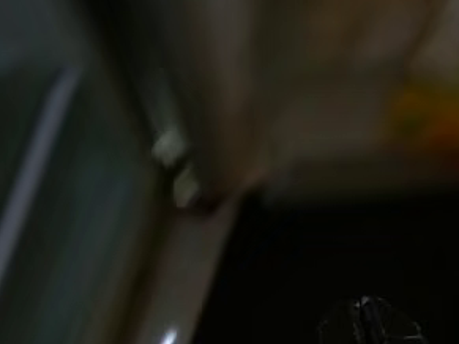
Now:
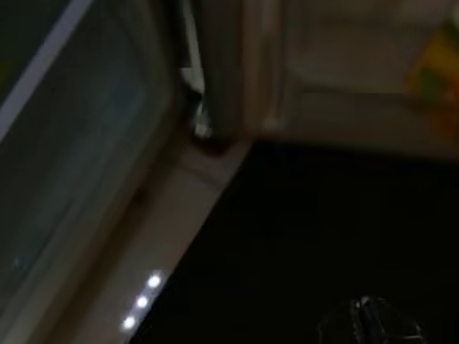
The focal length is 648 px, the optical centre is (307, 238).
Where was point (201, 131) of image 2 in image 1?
[183, 202]
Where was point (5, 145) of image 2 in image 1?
[9, 266]
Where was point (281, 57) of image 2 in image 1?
[259, 128]
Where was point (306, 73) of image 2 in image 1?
[286, 138]
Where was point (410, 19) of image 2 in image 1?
[376, 71]
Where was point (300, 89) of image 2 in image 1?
[283, 153]
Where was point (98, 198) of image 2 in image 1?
[103, 287]
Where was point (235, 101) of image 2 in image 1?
[217, 167]
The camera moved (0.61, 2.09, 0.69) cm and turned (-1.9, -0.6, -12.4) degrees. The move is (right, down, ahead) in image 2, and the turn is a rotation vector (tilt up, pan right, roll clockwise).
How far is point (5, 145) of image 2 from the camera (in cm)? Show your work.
In image 1: (9, 266)
Lens distortion: small
Without the rotation = (9, 266) rotated by (1.9, 0.6, 12.4) degrees = (20, 181)
Disparity in y = 181 - 145 = 36 px
Pixels from centre = 181 - 238 = -57 px
Depth = (focal length * move down - pixels from centre * move ahead) / disparity = (648 * 2.09 - (-57) * 0.69) / 36 = (1354.32 - (-39.33)) / 36 = 1393.65 / 36 = 38.7 cm
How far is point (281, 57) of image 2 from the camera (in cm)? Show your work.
In image 1: (259, 128)
Lens distortion: small
Without the rotation = (259, 128) rotated by (1.9, 0.6, 12.4) degrees = (293, 99)
Disparity in y = 99 - 57 = 42 px
Pixels from centre = 99 - 238 = -139 px
Depth = (focal length * move down - pixels from centre * move ahead) / disparity = (648 * 2.09 - (-139) * 0.69) / 42 = (1354.32 - (-95.91)) / 42 = 1450.23 / 42 = 34.5 cm
